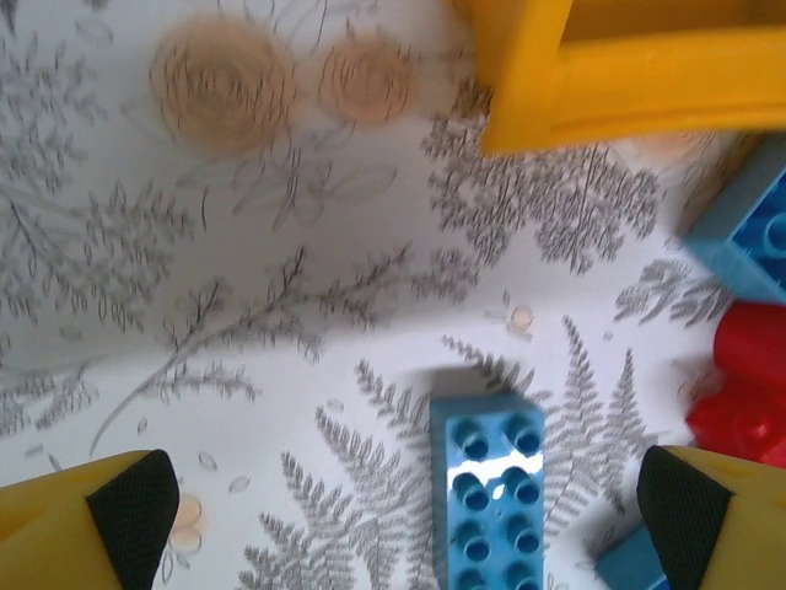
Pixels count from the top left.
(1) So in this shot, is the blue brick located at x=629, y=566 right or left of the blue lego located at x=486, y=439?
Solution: Right.
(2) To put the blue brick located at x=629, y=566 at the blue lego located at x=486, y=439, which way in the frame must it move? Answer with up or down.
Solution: Up.
